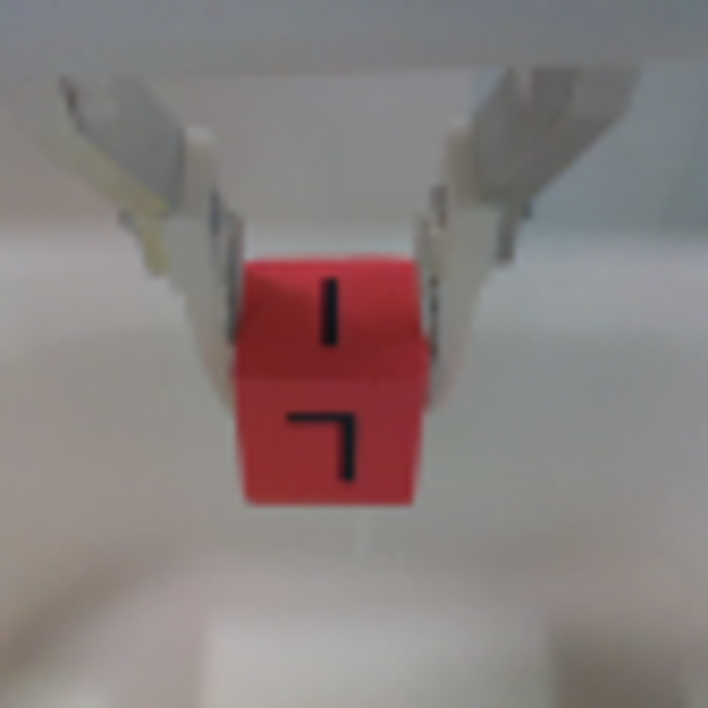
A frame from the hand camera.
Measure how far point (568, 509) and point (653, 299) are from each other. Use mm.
The estimated distance from point (653, 299) to point (568, 509) is 66 mm.
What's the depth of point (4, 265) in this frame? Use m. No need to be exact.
The distance between the lens and point (4, 265) is 0.25 m.
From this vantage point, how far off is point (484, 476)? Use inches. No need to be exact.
In camera coordinates, point (484, 476) has a depth of 10 in.
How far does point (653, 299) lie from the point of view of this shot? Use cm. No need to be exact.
The depth of point (653, 299) is 26 cm.
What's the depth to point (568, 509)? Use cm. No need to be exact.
Point (568, 509) is at a depth of 26 cm.
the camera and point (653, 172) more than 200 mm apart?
yes
